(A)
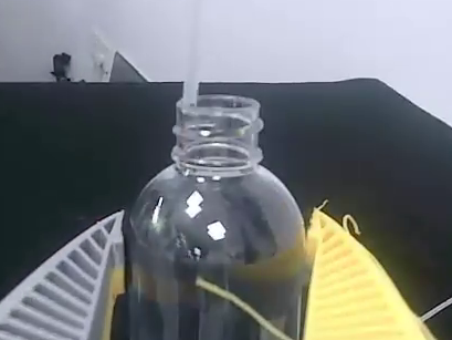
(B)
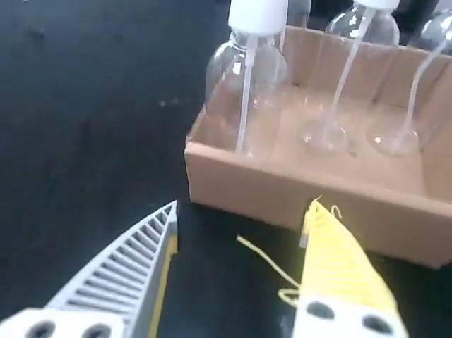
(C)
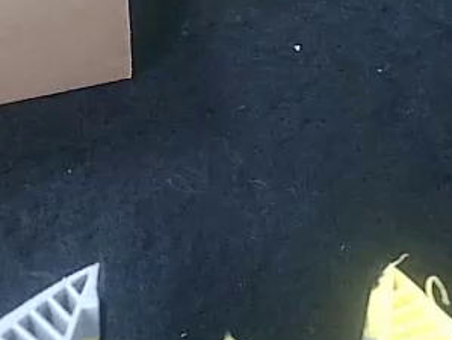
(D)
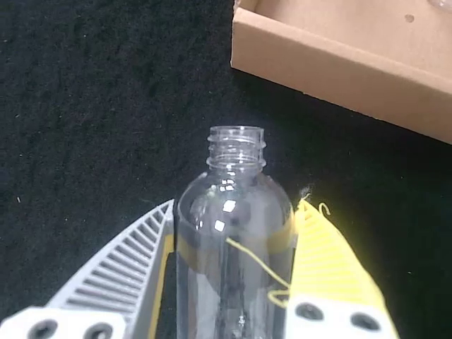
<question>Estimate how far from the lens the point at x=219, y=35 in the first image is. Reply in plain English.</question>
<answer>The point at x=219, y=35 in the first image sits 1020 mm from the camera.</answer>
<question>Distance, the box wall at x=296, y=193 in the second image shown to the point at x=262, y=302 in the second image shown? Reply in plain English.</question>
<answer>As the crow flies, the box wall at x=296, y=193 in the second image shown to the point at x=262, y=302 in the second image shown is 62 mm.</answer>
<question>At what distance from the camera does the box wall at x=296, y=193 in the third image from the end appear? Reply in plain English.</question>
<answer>The estimated depth of the box wall at x=296, y=193 in the third image from the end from the camera is 177 mm.</answer>
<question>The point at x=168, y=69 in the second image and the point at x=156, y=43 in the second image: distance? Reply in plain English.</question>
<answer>The distance of the point at x=168, y=69 in the second image from the point at x=156, y=43 in the second image is about 55 mm.</answer>
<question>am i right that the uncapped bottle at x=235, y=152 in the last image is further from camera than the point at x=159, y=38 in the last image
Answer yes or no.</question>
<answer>no</answer>
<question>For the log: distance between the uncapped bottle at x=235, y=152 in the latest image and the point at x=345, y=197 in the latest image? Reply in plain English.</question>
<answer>The segment joining the uncapped bottle at x=235, y=152 in the latest image and the point at x=345, y=197 in the latest image has a length of 117 mm.</answer>
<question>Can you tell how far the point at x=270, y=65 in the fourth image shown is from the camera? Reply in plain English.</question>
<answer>The estimated depth of the point at x=270, y=65 in the fourth image shown from the camera is 190 mm.</answer>
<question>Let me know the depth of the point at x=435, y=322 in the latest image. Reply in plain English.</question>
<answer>The scene depth at the point at x=435, y=322 in the latest image is 182 mm.</answer>
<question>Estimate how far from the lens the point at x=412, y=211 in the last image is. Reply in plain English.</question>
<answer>In camera coordinates, the point at x=412, y=211 in the last image has a depth of 193 mm.</answer>
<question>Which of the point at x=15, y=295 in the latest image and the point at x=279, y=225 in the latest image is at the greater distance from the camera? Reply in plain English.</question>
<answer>Comparing the point at x=279, y=225 in the latest image and the point at x=15, y=295 in the latest image, the more distant object is the point at x=15, y=295 in the latest image.</answer>
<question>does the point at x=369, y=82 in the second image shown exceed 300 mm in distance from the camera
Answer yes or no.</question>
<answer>no</answer>
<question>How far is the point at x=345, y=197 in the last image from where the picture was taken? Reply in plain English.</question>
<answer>The point at x=345, y=197 in the last image appears at a camera distance of 195 mm.</answer>
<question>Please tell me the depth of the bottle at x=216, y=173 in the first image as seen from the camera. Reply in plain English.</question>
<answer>The bottle at x=216, y=173 in the first image has a depth from the camera of 111 mm.</answer>
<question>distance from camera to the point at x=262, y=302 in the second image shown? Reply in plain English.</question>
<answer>From where the picture was taken, the point at x=262, y=302 in the second image shown is about 176 mm away.</answer>
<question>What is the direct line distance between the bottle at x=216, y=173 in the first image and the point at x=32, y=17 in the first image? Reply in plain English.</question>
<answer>The bottle at x=216, y=173 in the first image and the point at x=32, y=17 in the first image sit about 1569 mm from each other.</answer>
